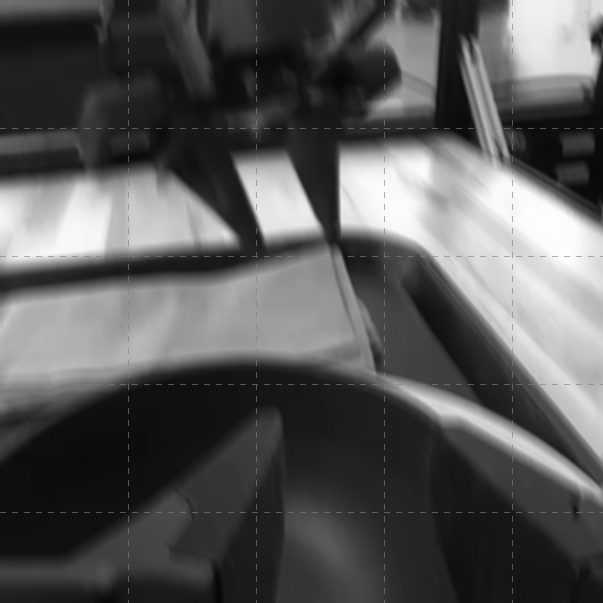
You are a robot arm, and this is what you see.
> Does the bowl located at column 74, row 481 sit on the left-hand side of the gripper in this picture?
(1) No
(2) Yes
2
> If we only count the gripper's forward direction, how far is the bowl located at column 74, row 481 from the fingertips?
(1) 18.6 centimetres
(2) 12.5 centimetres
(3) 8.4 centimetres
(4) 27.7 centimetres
3
